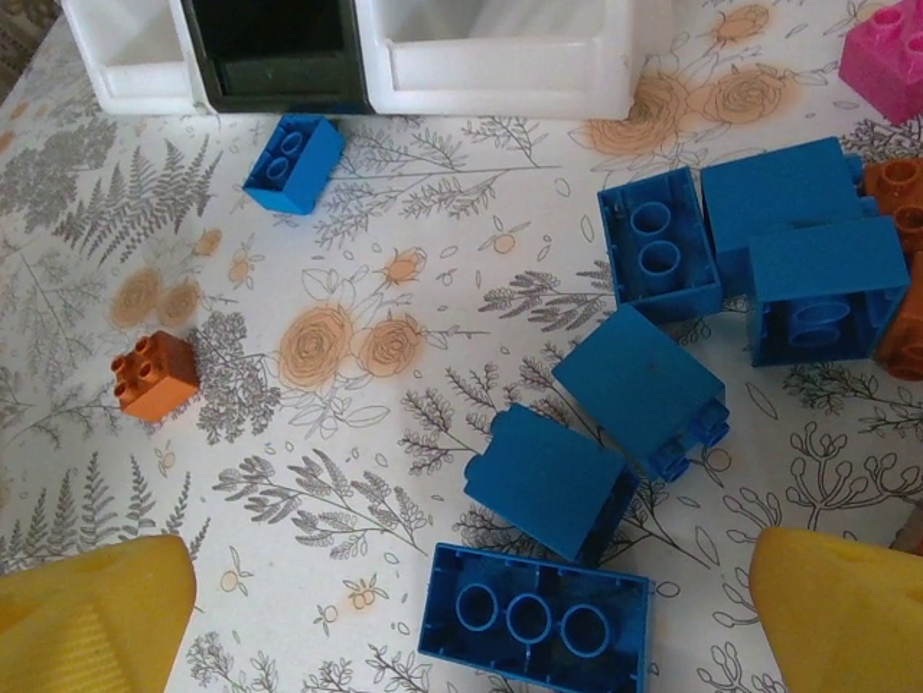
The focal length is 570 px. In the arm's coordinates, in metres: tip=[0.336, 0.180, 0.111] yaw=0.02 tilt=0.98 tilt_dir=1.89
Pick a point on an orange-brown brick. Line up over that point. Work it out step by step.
Orange-brown brick: pixel (155, 376)
Spot straight below the gripper: (585, 589)
Offset right in the image ≈ -0.190 m
Offset up in the image ≈ 0.099 m
Image right, in the arm's axes = (cos(yaw), sin(yaw)) = (cos(0.02), sin(0.02)) = (1.000, 0.020)
Image up, in the arm's axes = (-sin(yaw), cos(yaw)) = (-0.020, 1.000)
Move = offset right * image right + offset up * image up = -0.190 * (1.000, 0.020) + 0.099 * (-0.020, 1.000) = (-0.192, 0.095) m
Target = tip + move = (0.336, 0.180) + (-0.192, 0.095) = (0.144, 0.275) m
Distance to move = sqrt((-0.192)^2 + 0.095^2) = 0.214 m
Already lined up (within 0.02 m)? 0.214 >= 0.02, so no
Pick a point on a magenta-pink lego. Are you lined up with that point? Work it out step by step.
Magenta-pink lego: pixel (883, 51)
Spot straight below the gripper: (585, 589)
Offset right in the image ≈ 0.118 m
Offset up in the image ≈ 0.155 m
Image right, in the arm's axes = (cos(yaw), sin(yaw)) = (cos(0.02), sin(0.02)) = (1.000, 0.020)
Image up, in the arm's axes = (-sin(yaw), cos(yaw)) = (-0.020, 1.000)
Move = offset right * image right + offset up * image up = 0.118 * (1.000, 0.020) + 0.155 * (-0.020, 1.000) = (0.115, 0.157) m
Target = tip + move = (0.336, 0.180) + (0.115, 0.157) = (0.451, 0.337) m
Distance to move = sqrt(0.115^2 + 0.157^2) = 0.195 m
Lined up (within 0.02 m)? 0.195 >= 0.02, so no
